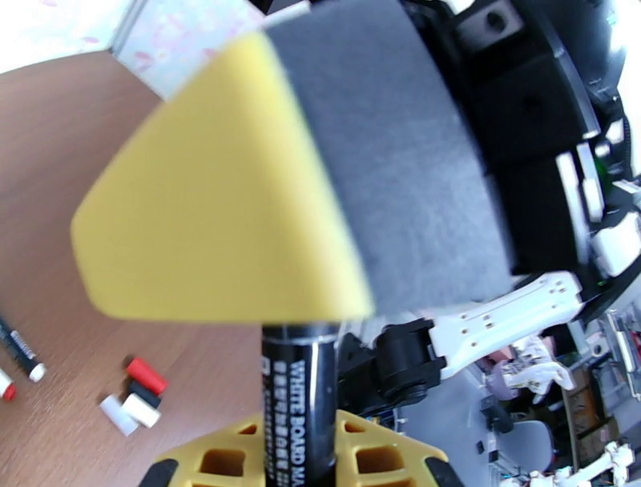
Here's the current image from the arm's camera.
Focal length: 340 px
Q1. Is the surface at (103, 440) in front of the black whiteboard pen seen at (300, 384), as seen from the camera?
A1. no

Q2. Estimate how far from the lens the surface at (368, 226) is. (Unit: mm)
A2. 37 mm

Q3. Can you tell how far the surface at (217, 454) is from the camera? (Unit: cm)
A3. 6.9 cm

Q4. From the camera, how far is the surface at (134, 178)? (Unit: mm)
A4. 38 mm

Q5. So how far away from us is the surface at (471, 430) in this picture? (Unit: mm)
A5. 570 mm

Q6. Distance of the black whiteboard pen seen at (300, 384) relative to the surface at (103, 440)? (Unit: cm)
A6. 26.3 cm

